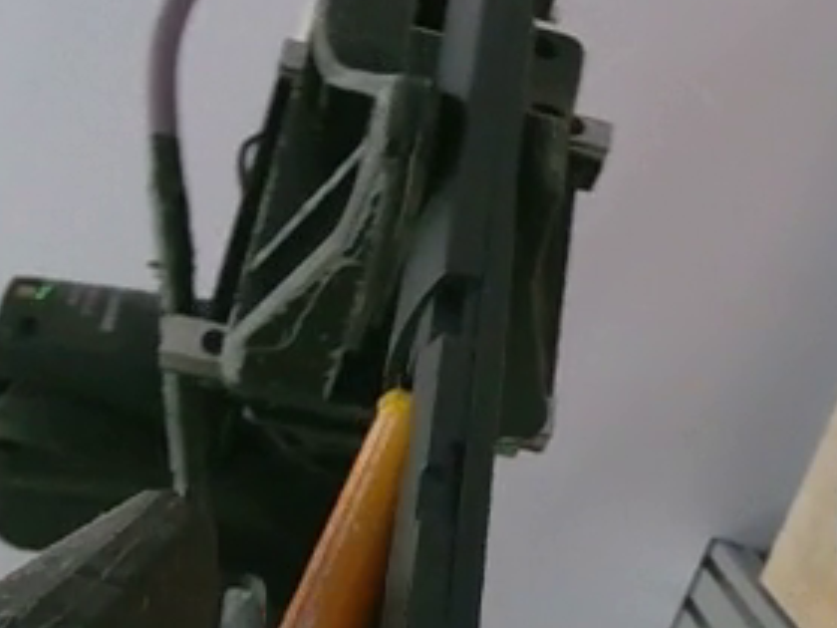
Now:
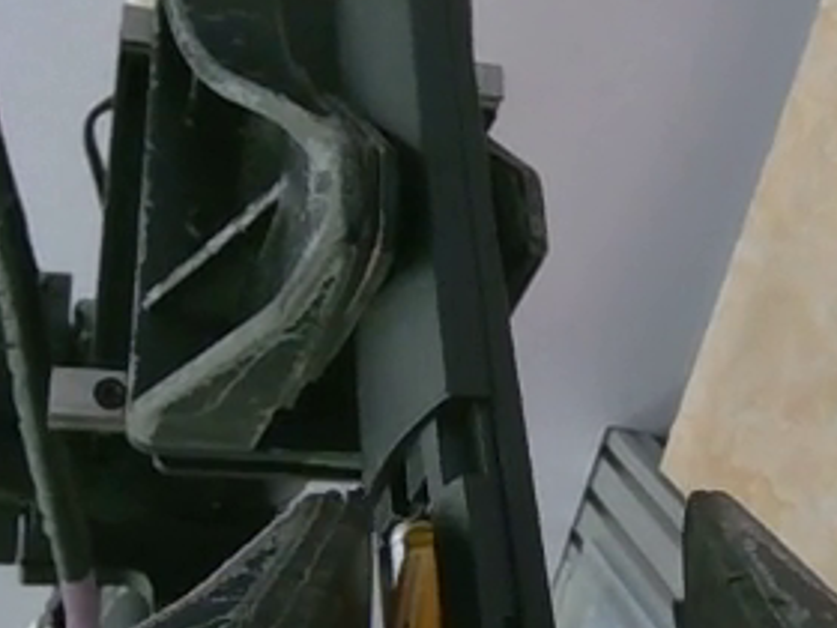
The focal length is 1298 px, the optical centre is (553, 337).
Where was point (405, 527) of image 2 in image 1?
moved
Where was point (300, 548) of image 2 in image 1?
on the gripper
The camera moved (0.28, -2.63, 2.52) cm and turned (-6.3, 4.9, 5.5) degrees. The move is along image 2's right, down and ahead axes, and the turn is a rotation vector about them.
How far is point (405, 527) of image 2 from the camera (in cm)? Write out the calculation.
Match in image 1: it moved, so can't triangulate
Estimated depth: about 15.2 cm
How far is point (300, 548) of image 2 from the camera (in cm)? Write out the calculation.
Match in image 1: it moves with the camera, so can't triangulate
Estimated depth: about 11.8 cm
